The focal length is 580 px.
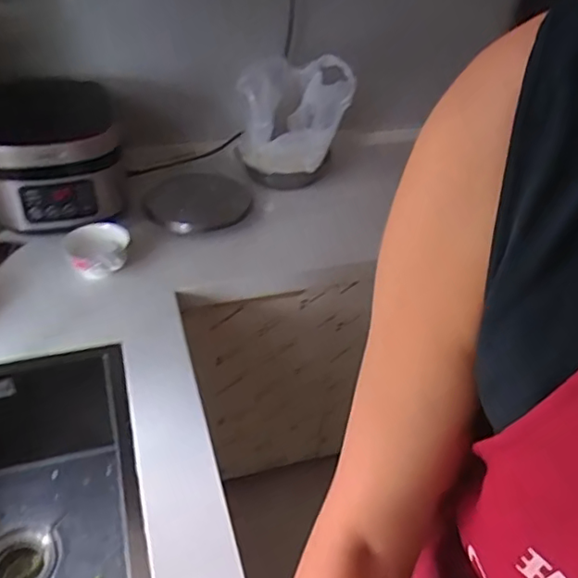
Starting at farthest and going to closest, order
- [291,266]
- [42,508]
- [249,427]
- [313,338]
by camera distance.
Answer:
[249,427], [313,338], [291,266], [42,508]

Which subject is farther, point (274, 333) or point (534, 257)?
point (274, 333)

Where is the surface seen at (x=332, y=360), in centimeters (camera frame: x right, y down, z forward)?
(10.4, 17.0, 137.2)

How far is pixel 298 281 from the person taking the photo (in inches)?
45.44

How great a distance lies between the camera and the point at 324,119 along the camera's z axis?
1207mm

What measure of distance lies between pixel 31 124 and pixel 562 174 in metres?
1.297

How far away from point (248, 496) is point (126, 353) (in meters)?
1.066

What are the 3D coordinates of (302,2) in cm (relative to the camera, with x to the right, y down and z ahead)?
(2.9, -61.5, 124.2)

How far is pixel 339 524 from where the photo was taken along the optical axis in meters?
0.382

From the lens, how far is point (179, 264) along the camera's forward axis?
1097 mm

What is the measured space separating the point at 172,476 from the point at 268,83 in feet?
2.807

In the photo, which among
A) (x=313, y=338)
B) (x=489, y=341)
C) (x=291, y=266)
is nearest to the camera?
(x=489, y=341)

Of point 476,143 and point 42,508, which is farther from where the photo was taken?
point 42,508

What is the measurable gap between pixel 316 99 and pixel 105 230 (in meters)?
0.519

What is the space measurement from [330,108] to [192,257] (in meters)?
0.417

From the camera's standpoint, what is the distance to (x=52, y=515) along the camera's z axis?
0.934 metres

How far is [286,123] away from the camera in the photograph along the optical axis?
4.191ft

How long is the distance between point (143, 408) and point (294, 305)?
456 millimetres

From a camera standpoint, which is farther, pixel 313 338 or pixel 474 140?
pixel 313 338

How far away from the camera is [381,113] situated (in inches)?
57.54

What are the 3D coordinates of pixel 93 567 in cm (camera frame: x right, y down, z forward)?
(-29.4, 41.8, 86.9)

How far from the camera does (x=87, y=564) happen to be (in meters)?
0.873

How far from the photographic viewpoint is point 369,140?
1.471 metres
